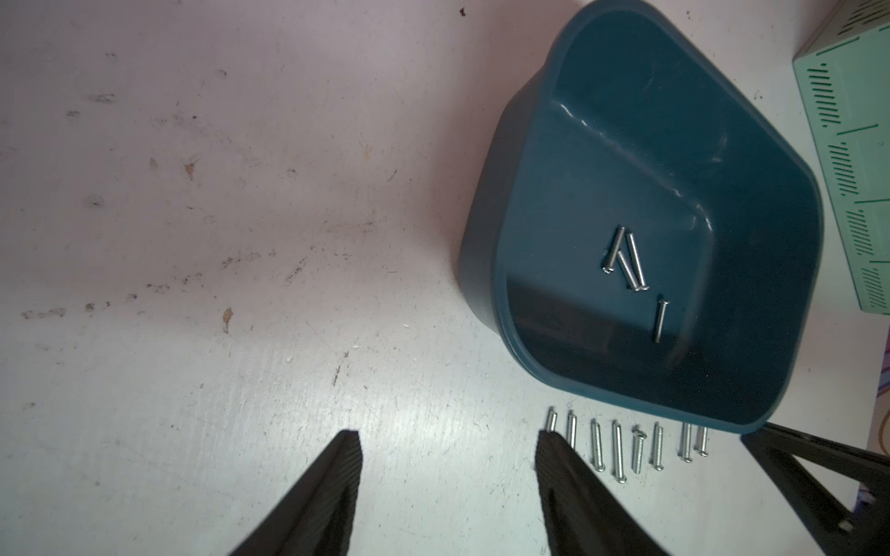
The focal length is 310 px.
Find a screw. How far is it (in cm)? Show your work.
Location: (619, 232)
Edge pixels: (606, 273), (623, 226)
Span in the image = sqrt((623 - 606)^2 + (273 - 226)^2) = 50 px
Actual span ≈ 3.5 cm
Distance from the camera = focal length * actual span / span in the image = 310 * 3.5 / 50 = 21.7 cm
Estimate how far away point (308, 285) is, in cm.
15.4
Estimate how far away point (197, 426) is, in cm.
14.2
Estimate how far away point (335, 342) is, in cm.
16.1
